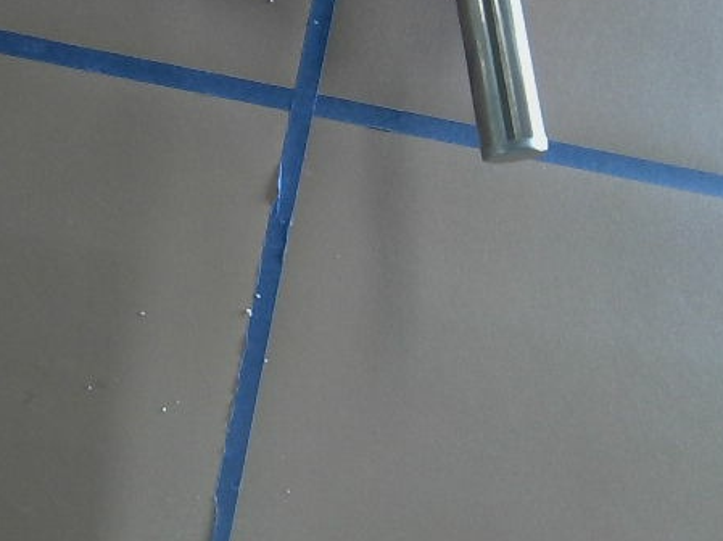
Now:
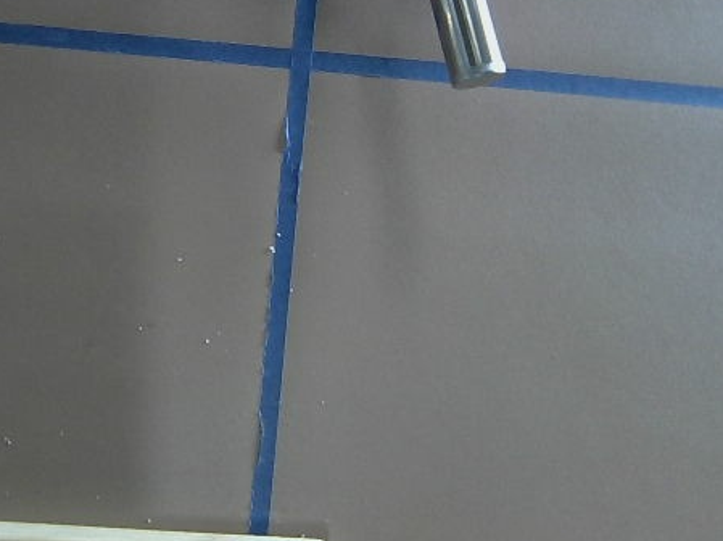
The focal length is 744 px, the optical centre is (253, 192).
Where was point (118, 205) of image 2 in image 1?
[79, 244]
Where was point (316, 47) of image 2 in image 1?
[321, 90]
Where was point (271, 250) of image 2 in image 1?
[248, 313]
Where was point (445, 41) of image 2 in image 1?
[479, 104]
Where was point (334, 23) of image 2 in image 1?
[344, 66]
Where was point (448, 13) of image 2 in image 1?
[485, 73]
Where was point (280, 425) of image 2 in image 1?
[237, 514]
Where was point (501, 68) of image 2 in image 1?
[543, 145]
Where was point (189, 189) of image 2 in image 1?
[162, 234]
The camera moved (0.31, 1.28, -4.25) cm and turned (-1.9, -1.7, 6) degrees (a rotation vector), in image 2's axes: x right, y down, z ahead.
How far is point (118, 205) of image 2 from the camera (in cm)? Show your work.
Same point in image 1: (79, 244)
Lens distortion: small
Without the rotation = (79, 244) rotated by (1.9, 1.7, -6) degrees = (107, 236)
Parallax in y = 236 - 205 = 31 px
Pixels from centre = 236 - 192 = 44 px
Depth = (focal length × move down - pixels from centre × move ahead) / parallax = (744 × 1.28 - 44 × (-4.25)) / 31 = (952.32 - (-187)) / 31 = 1139.32 / 31 = 36.8 cm
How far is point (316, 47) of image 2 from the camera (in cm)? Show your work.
Same point in image 1: (321, 90)
Lens distortion: small
Without the rotation = (321, 90) rotated by (1.9, 1.7, -6) degrees = (331, 57)
Parallax in x = 331 - 316 = 15 px
Pixels from centre = 331 - 253 = 78 px
Depth = (focal length × move right - pixels from centre × move ahead) / parallax = (744 × 0.31 - 78 × (-4.25)) / 15 = (230.64 - (-331.5)) / 15 = 562.14 / 15 = 37.5 cm
